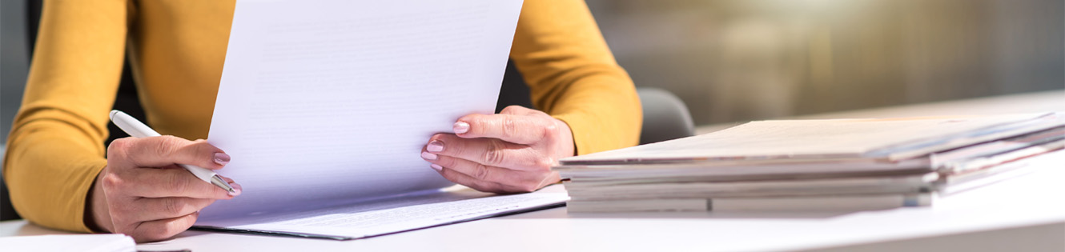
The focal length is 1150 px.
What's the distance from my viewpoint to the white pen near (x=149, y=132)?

Estimated at 0.890 m.

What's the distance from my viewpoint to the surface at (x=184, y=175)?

Estimated at 0.853 m.

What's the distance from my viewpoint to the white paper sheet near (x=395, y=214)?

Estimated at 0.900 m.

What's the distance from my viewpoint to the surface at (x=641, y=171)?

Estimated at 0.793 m.

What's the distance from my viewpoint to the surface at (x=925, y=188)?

Estimated at 0.726 m.

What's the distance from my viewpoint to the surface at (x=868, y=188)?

Estimated at 0.735 m.

